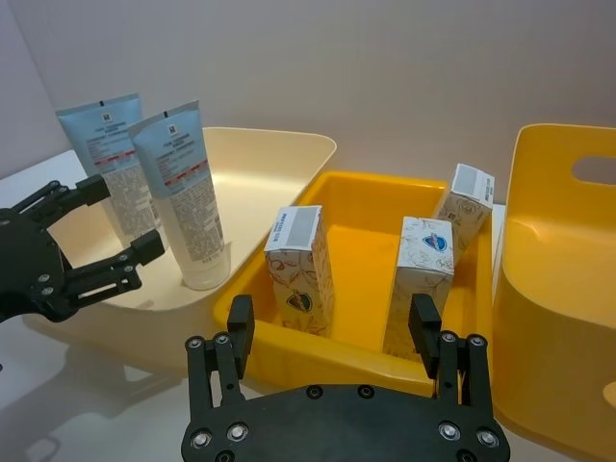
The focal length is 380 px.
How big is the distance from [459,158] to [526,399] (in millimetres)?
328

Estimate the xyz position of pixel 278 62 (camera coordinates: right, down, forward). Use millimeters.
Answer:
(-42, -227, 506)

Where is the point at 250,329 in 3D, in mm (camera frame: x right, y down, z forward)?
(-26, 43, 164)

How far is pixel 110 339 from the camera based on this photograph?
0.305 meters

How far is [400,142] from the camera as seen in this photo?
50.4 centimetres

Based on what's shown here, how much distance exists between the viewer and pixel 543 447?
0.786 ft

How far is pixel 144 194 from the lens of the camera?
0.400 metres

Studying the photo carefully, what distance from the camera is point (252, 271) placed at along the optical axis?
29.5 centimetres

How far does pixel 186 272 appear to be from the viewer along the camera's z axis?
0.373 meters

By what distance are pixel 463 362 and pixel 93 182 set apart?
0.269 metres

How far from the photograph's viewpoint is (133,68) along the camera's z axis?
60.1cm

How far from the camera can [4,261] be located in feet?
0.705

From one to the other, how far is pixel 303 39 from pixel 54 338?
431mm

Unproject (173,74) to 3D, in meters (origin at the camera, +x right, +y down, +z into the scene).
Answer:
(-0.209, -0.241, 0.579)

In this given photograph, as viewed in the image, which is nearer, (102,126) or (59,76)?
(102,126)

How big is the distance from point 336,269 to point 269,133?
24.5cm

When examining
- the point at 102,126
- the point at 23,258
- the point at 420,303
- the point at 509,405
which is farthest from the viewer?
the point at 102,126

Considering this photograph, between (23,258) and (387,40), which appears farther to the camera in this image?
(387,40)

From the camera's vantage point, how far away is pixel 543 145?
0.403 meters

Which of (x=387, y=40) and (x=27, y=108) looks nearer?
(x=387, y=40)

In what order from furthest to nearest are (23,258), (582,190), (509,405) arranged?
(582,190)
(509,405)
(23,258)

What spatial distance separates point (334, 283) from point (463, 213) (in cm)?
13.9

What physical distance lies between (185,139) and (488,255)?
0.879 ft
